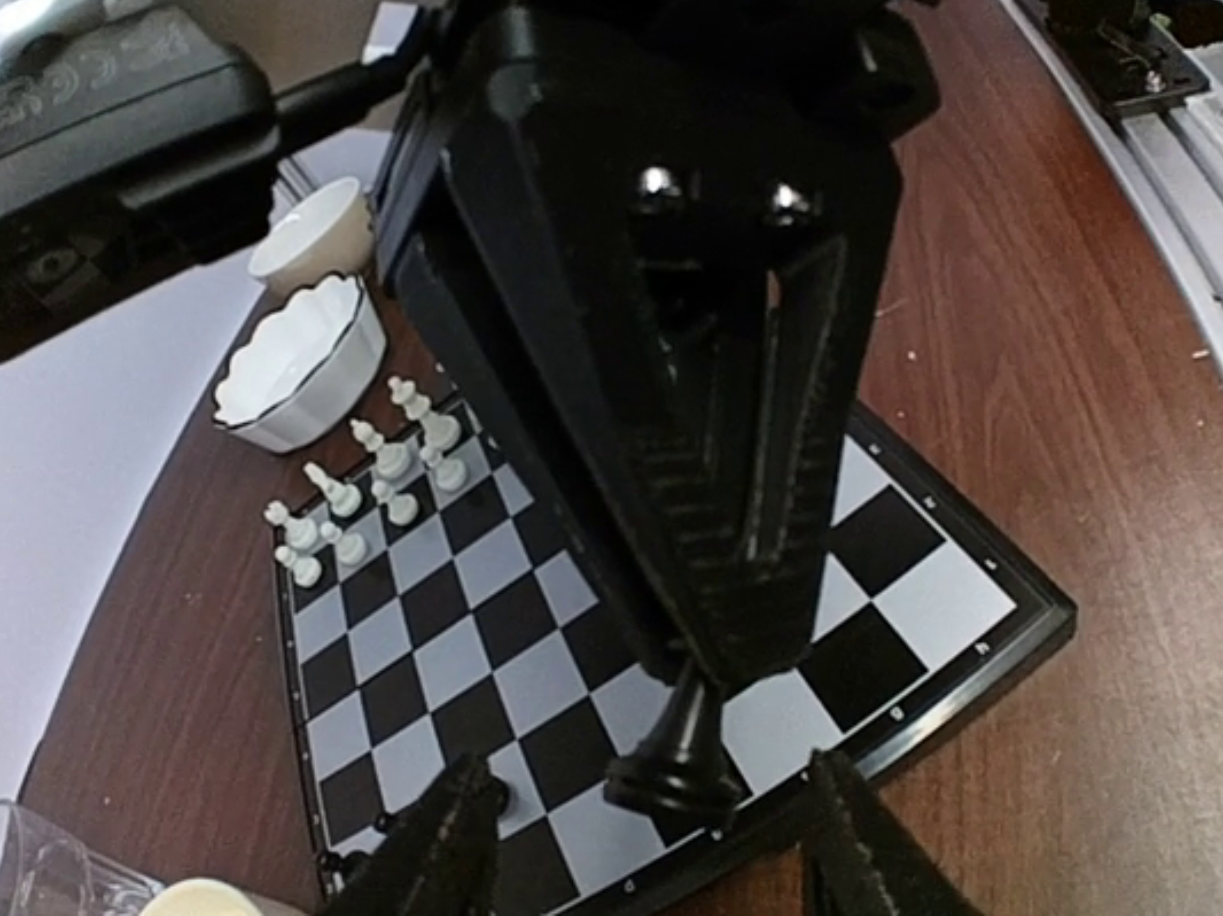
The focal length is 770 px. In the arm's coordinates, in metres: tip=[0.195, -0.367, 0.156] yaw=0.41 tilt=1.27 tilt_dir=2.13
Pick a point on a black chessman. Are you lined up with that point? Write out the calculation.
Black chessman: at (675, 779)
Going straight down, the gripper lands at: (651, 788)
Gap right in the picture ≈ 0.004 m
Gap up in the picture ≈ 0.000 m
Picture right, in the arm's axes = (cos(yaw), sin(yaw)) = (cos(0.41), sin(0.41)) = (0.917, 0.399)
Picture up, in the arm's axes = (-sin(yaw), cos(yaw)) = (-0.399, 0.917)
Move = gap right * picture right + gap up * picture up = 0.004 * (0.917, 0.399) + 0.000 * (-0.399, 0.917) = (0.004, 0.002) m
Goal = tip + move = (0.195, -0.367) + (0.004, 0.002) = (0.199, -0.365) m
Length of the move = sqrt(0.004^2 + 0.002^2) = 0.004 m
Lined up (within 0.02 m)? 0.004 < 0.02, so yes
